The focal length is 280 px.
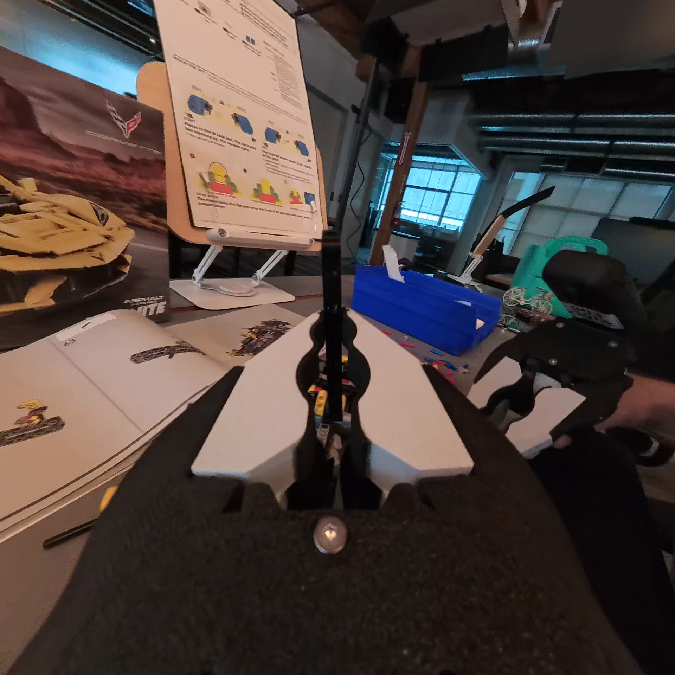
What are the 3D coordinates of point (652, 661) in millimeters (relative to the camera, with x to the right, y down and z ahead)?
(168, 173, 151)

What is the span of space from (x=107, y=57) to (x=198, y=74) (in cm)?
432.1

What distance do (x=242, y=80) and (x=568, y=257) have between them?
0.56 meters

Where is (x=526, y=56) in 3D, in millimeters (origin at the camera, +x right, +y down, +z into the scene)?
(1786, -2655, 2672)

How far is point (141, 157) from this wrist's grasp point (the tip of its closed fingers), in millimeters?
343

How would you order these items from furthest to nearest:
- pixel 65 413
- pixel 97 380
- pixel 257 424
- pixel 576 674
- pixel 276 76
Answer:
pixel 276 76 > pixel 97 380 > pixel 65 413 > pixel 257 424 > pixel 576 674

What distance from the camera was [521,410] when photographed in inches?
10.56

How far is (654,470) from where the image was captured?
104.9 centimetres

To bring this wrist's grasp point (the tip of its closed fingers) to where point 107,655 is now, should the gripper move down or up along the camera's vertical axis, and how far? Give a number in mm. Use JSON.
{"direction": "down", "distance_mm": 57}

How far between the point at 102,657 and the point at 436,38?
1.08m

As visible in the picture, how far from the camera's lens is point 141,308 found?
384 mm

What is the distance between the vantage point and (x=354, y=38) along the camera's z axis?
3.89m

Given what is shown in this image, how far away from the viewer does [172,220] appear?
1.310ft

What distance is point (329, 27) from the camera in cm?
360.3

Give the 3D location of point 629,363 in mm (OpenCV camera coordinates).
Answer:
(220, 20, 214)

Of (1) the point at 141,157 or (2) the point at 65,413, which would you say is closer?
(2) the point at 65,413

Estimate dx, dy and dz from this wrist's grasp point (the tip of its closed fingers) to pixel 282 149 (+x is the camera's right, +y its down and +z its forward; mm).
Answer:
(-103, -340, 383)

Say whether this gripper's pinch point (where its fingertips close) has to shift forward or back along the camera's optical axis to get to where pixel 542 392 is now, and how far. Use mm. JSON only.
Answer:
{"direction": "forward", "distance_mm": 79}

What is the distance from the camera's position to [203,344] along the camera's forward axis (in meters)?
0.38

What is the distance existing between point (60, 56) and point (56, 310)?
14.723 feet

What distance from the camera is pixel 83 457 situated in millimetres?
203

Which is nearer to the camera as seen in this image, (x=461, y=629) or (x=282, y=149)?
(x=461, y=629)

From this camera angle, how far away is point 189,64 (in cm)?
40.9

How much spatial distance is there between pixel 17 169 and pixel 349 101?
5.63 metres

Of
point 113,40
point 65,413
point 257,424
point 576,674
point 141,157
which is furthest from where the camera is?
point 113,40

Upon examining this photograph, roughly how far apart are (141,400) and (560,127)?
6.30m

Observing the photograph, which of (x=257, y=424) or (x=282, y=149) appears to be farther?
(x=282, y=149)
